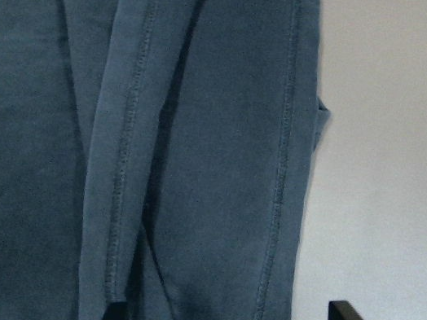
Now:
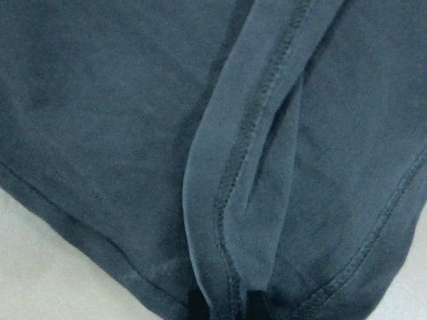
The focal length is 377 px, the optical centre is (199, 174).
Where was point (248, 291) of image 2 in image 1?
out of view
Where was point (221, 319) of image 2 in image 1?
out of view
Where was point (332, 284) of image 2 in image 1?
out of view
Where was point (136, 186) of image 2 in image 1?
out of view
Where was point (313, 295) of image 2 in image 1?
out of view
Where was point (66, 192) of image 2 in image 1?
out of view
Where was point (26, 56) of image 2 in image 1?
out of view
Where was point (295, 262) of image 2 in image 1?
out of view
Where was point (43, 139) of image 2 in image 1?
out of view
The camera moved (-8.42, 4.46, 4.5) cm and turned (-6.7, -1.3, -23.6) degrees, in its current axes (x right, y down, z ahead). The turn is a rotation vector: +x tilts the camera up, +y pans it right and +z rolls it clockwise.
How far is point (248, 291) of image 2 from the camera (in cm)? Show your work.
Same point in image 1: out of view, so can't triangulate
Estimated depth ≈ 14.2 cm
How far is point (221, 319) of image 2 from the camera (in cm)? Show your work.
Same point in image 1: out of view, so can't triangulate
Estimated depth ≈ 13.9 cm
